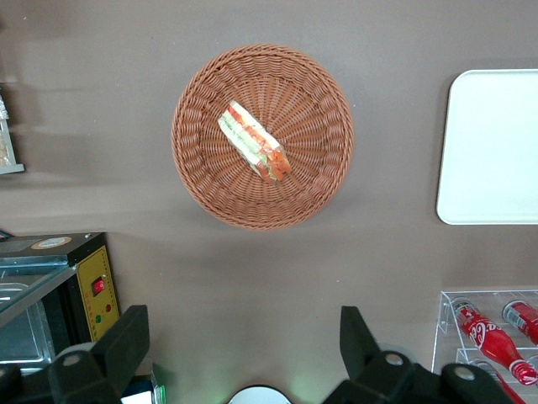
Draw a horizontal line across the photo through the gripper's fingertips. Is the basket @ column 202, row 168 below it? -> No.
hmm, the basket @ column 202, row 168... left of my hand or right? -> Left.
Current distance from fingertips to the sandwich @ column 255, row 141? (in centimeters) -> 33.7 centimetres.
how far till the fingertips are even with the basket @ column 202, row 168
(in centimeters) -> 42.2 centimetres.
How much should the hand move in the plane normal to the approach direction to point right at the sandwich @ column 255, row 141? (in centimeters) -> Left 0.9 centimetres; up 9.3 centimetres.
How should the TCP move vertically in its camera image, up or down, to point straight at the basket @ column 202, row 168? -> Up.
